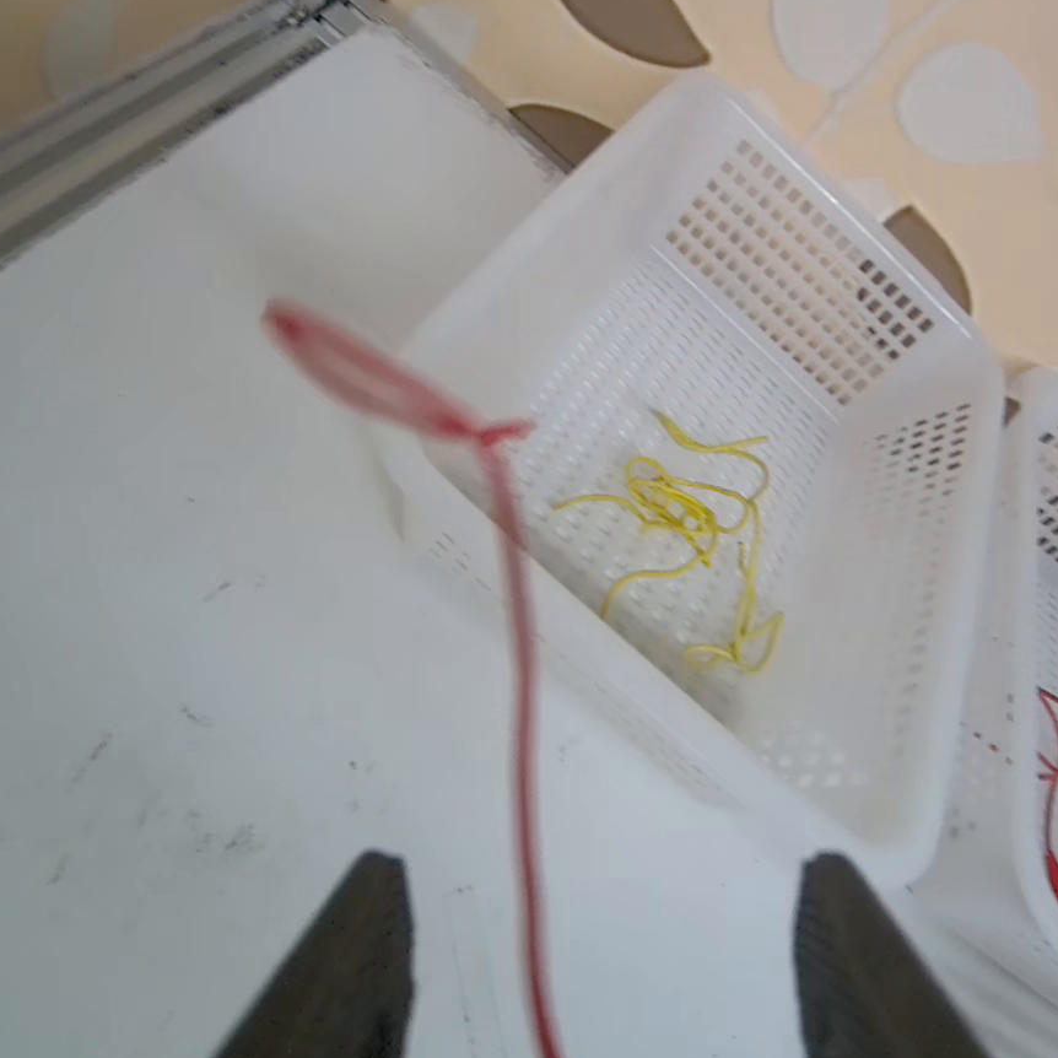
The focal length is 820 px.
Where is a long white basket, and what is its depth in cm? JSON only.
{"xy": [695, 290], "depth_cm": 54.7}
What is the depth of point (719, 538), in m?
0.461
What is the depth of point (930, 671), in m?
0.357
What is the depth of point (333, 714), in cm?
32.2
